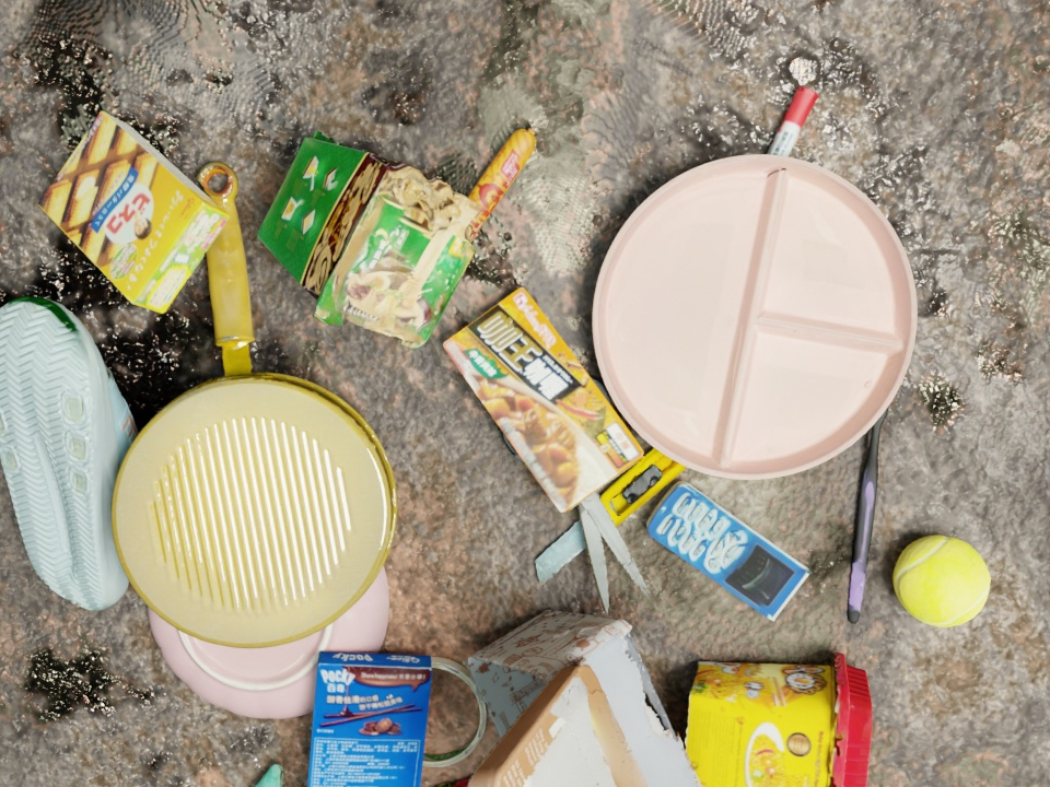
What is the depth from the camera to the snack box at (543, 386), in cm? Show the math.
Opposite edges: (481, 315), (606, 485)
Real size across the line of sight ≈ 15.4 cm
Size in pixels = √((606 - 481)² + (485 - 315)²) = 211 px
Focal length ≈ 1000 px
Distance = focal length · real size / size in pixels = 1000 · 15.4 / 211 = 73.0 cm
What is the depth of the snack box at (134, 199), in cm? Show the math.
Opposite edges: (67, 159), (196, 269)
Real size across the line of sight ≈ 12.1 cm
Size in pixels = √((196 - 67)² + (269 - 159)²) = 170 px
Distance = focal length · real size / size in pixels = 1000 · 12.1 / 170 = 71.2 cm
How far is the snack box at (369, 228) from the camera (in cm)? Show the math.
Opposite edges: (276, 194), (458, 283)
Real size across the line of sight ≈ 14.1 cm
Size in pixels = √((458 - 276)² + (283 - 194)²) = 203 px
Distance = focal length · real size / size in pixels = 1000 · 14.1 / 203 = 69.5 cm
